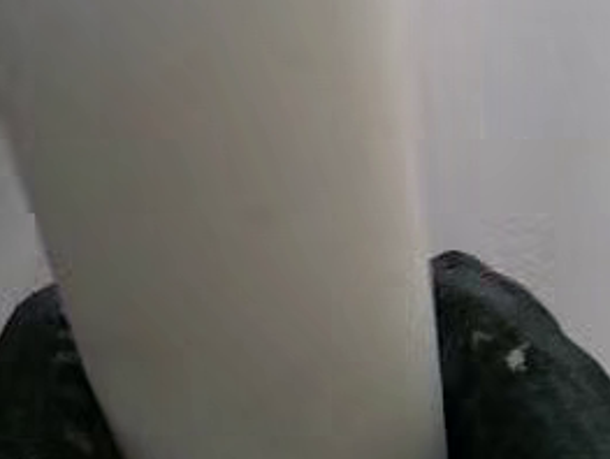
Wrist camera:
* **camera-to-surface at [360, 246] distance (centimetres):** 6
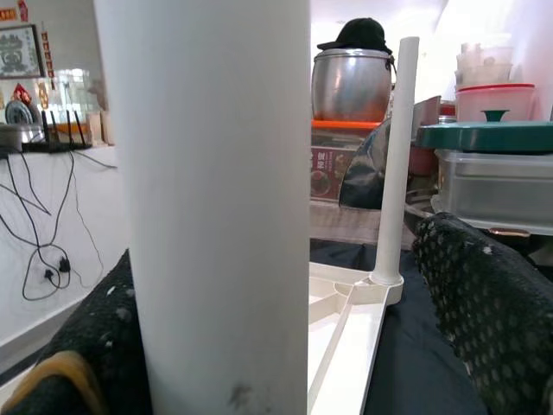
* **camera-to-surface at [231, 66] distance (centimetres):** 5
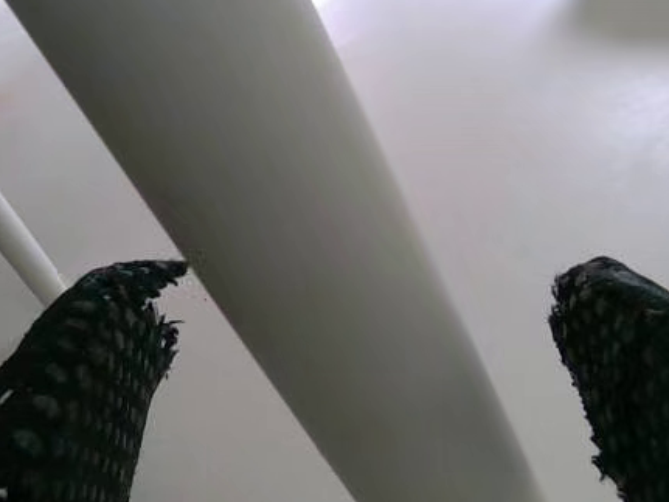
* **camera-to-surface at [405, 285] distance (centimetres):** 8
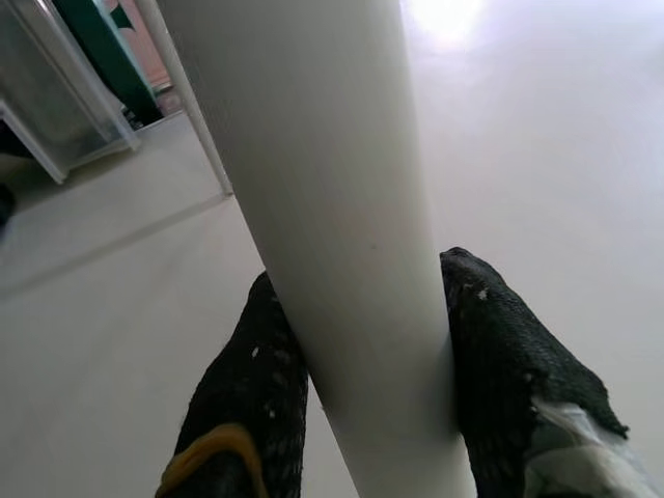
* **camera-to-surface at [417, 430] distance (centimetres):** 7
